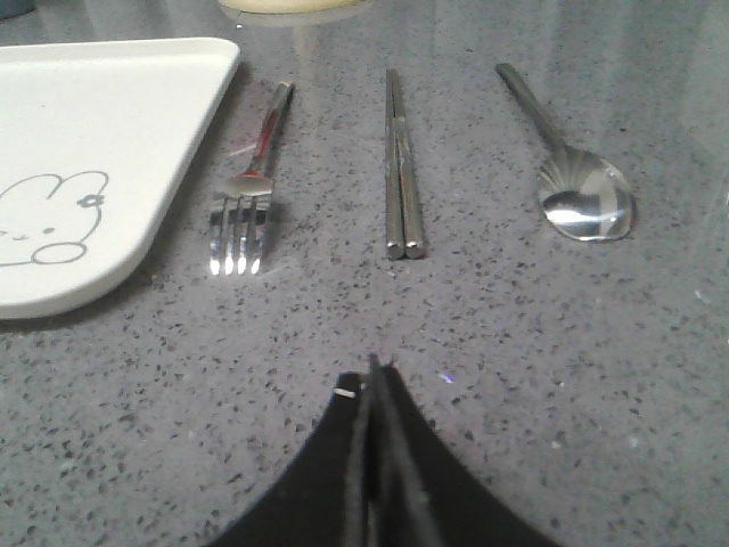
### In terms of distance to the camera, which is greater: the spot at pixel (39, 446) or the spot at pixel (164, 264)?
the spot at pixel (164, 264)

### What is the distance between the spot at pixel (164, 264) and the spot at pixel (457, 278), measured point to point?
Estimated: 109 mm.

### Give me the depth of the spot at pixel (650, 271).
The camera is 195 mm from the spot at pixel (650, 271).

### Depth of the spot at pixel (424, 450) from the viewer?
The camera is 82 mm from the spot at pixel (424, 450).

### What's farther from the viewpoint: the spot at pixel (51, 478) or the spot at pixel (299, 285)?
That's the spot at pixel (299, 285).

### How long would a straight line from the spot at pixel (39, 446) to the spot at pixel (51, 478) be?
About 12 mm apart.

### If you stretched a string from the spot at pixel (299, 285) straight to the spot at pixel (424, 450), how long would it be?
It's about 122 mm.

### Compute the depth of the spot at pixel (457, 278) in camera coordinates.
197 mm, roughly.

